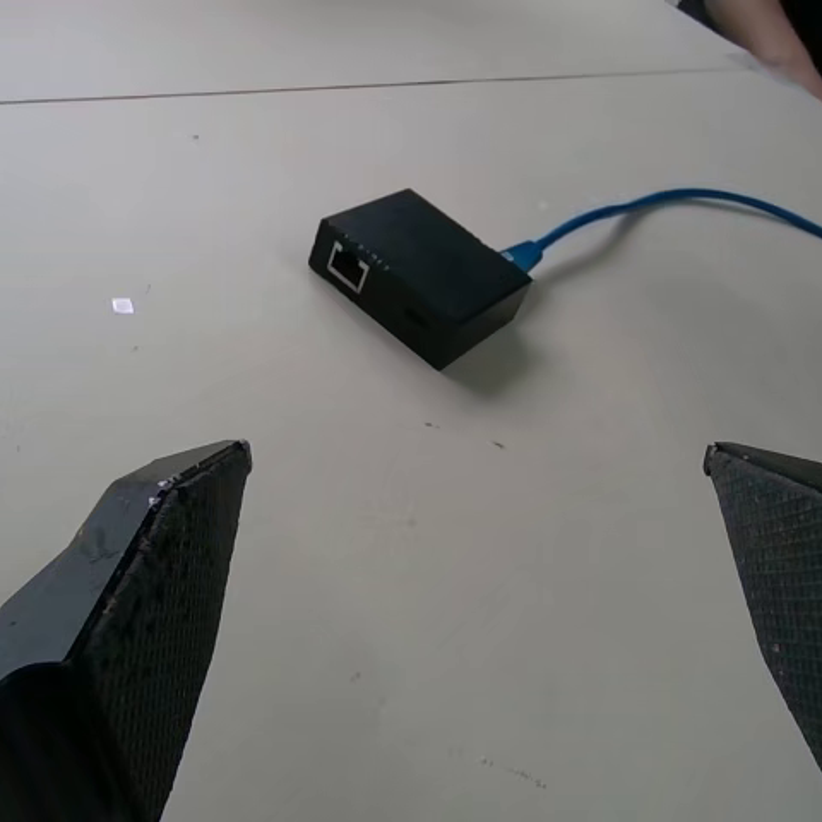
Estimate depth: the small black box seen at (396, 256). Measure in cm. Answer: about 21.0 centimeters
Could you tell me whether the small black box seen at (396, 256) would fit into a gap 8 centimeters wide? Answer: yes
